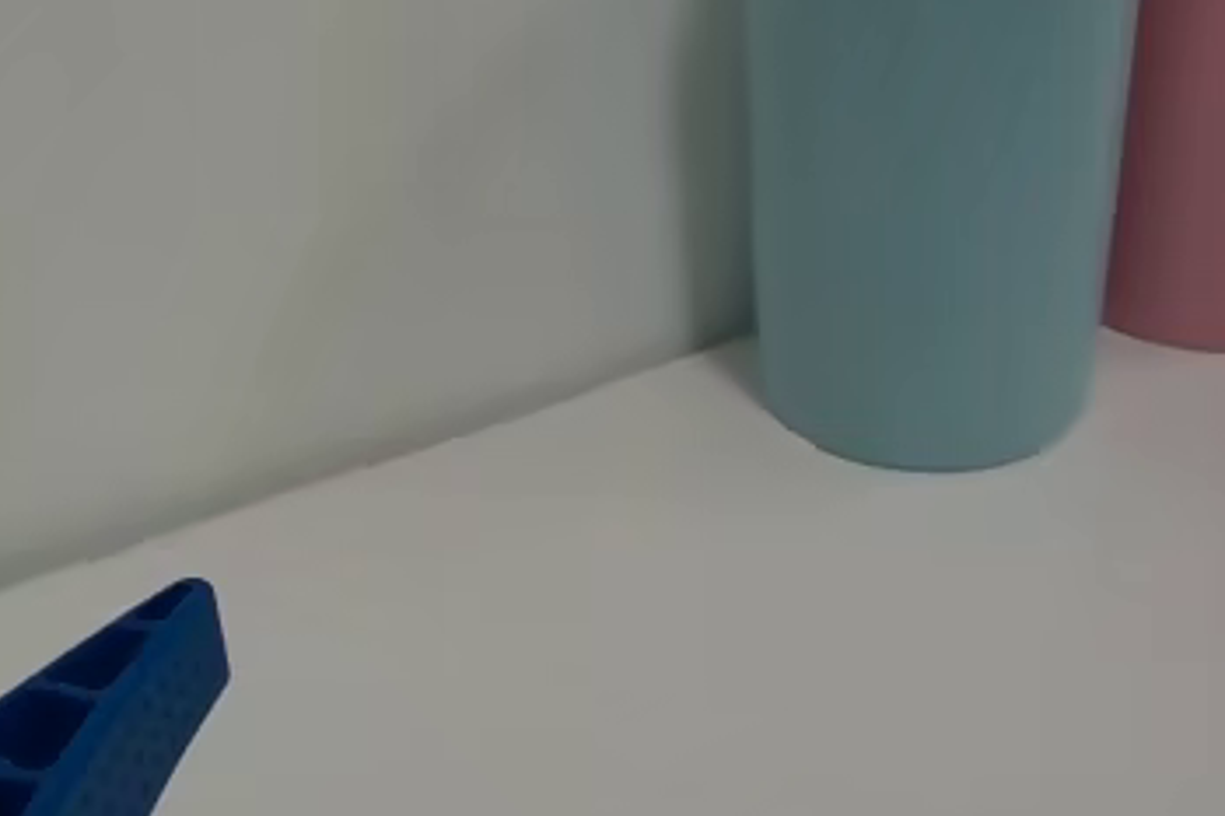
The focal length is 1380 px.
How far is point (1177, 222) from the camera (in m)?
0.615
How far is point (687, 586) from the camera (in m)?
0.511
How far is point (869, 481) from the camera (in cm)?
56.4
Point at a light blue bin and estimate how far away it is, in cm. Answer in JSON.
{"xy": [936, 99], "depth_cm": 49.2}
